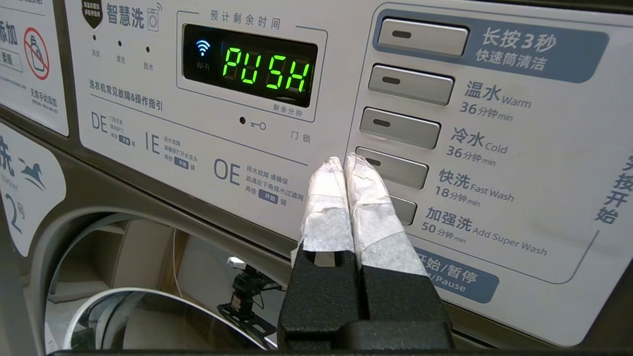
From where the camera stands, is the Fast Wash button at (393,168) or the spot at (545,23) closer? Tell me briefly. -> Going with the spot at (545,23).
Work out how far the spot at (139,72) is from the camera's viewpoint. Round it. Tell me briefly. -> 18 cm from the camera.
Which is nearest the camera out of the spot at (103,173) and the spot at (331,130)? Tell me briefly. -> Should be the spot at (331,130).
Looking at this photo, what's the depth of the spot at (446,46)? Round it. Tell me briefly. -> Estimated at 11 cm.
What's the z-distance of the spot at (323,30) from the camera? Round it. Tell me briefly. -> About 13 cm from the camera.
